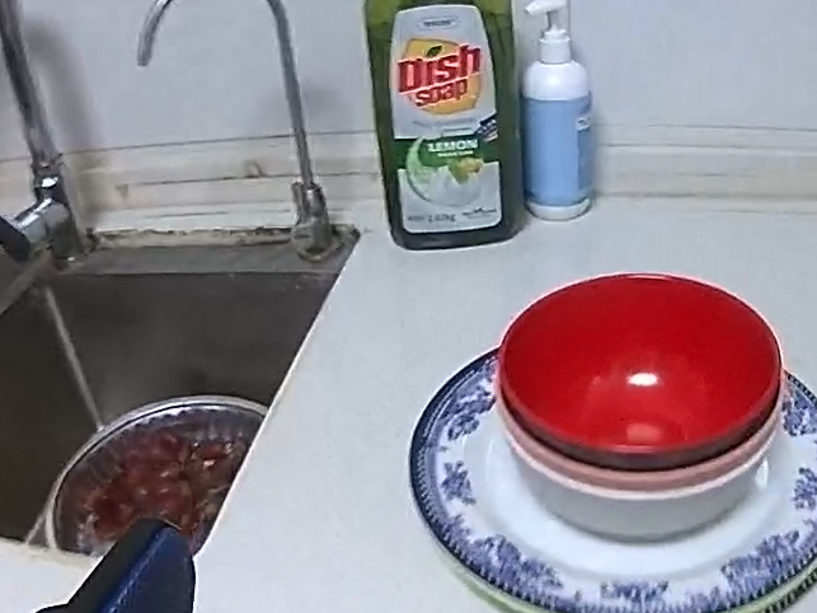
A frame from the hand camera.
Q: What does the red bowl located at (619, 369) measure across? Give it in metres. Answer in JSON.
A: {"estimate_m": 0.123}
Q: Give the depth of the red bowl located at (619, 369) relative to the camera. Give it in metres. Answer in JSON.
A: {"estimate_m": 0.380}
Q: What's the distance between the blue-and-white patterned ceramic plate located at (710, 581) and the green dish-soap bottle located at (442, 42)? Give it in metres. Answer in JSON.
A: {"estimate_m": 0.404}
